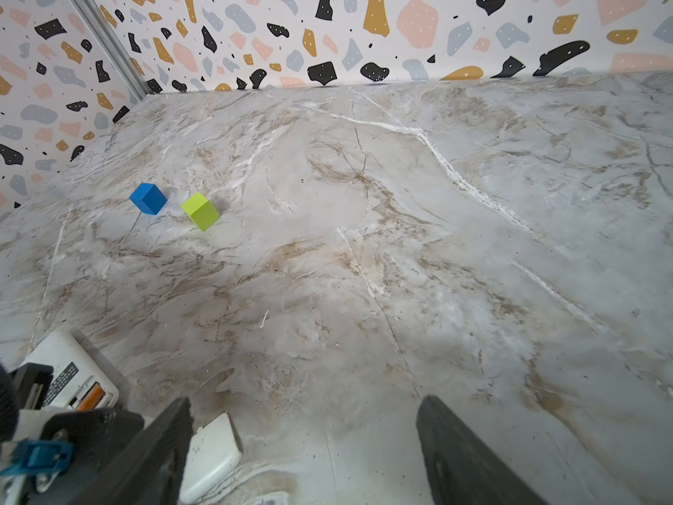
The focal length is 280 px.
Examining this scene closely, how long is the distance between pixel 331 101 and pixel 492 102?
22.7 centimetres

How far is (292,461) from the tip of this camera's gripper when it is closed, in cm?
13.5

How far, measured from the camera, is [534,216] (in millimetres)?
275

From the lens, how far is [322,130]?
16.61 inches

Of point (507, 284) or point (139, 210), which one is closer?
point (507, 284)

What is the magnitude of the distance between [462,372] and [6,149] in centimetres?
86.0

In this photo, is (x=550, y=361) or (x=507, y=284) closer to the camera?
(x=550, y=361)

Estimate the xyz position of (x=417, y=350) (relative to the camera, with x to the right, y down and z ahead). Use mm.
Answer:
(60, 70, 226)

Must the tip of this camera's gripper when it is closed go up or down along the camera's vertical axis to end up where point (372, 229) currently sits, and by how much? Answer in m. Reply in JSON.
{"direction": "up", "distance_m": 0.072}

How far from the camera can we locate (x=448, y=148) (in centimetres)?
34.7

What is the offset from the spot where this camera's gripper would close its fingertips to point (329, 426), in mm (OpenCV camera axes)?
(5, 67, 112)

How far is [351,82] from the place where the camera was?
0.523 meters

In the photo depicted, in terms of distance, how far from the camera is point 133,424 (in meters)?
0.119

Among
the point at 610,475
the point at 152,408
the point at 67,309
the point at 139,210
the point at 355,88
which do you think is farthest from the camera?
the point at 355,88

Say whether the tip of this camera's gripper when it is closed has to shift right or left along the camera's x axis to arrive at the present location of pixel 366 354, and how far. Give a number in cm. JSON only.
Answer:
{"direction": "right", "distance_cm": 3.4}

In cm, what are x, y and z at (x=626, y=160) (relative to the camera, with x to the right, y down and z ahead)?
(26.4, -8.0, 29.3)

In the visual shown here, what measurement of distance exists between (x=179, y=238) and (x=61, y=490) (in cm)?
28.1

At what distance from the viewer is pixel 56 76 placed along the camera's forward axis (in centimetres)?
55.3

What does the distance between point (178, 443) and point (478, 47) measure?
53.3 centimetres

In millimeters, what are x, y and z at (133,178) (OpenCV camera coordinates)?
(-355, -121, 458)

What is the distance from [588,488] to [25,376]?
322 millimetres

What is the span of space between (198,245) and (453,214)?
0.289m

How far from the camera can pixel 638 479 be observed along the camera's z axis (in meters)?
0.173

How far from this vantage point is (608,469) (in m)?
0.176

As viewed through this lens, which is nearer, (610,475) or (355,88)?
(610,475)

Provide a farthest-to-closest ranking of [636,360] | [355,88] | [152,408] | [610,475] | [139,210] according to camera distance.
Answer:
[355,88]
[139,210]
[152,408]
[636,360]
[610,475]

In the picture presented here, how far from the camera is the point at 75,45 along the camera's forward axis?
57.2cm
